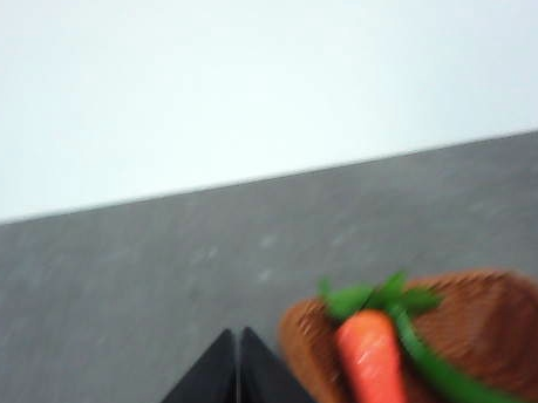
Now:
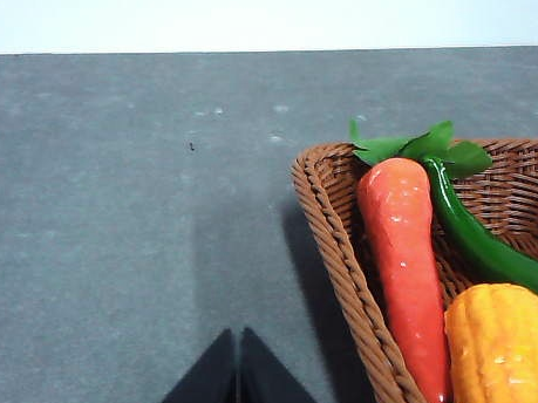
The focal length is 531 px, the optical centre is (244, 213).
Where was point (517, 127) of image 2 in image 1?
[473, 231]
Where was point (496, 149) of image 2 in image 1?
[446, 285]
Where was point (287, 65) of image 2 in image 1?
[267, 192]
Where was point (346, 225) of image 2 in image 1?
[333, 368]
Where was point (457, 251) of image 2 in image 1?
[426, 383]
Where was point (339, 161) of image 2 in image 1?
[316, 316]
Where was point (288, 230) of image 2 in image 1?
hidden
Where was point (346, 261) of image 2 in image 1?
out of view
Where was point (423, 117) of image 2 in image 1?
[391, 234]
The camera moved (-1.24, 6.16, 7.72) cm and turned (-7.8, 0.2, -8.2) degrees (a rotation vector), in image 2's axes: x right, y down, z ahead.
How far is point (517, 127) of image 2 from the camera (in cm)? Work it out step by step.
In image 1: (473, 231)
Lens distortion: small
Corrected for the turn = (473, 231) rotated by (7.8, -0.2, 8.2) degrees = (471, 191)
Disparity in y = 191 - 127 = 64 px
Pixels from centre = 191 - 213 = -22 px
Depth = (focal length * move down - pixels from centre * move ahead) / disparity = (531 * 6.16 - (-22) * 7.72) / 64 = (3270.96 - (-169.84)) / 64 = 3440.8 / 64 = 53.8 cm
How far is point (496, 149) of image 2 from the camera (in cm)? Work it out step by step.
In image 1: (446, 285)
Lens distortion: small
Corrected for the turn = (446, 285) rotated by (7.8, -0.2, 8.2) degrees = (434, 240)
Disparity in y = 240 - 149 = 91 px
Pixels from centre = 240 - 213 = 27 px
Depth = (focal length * move down - pixels from centre * move ahead) / disparity = (531 * 6.16 - 27 * 7.72) / 91 = (3270.96 - 208.44) / 91 = 3062.52 / 91 = 33.7 cm
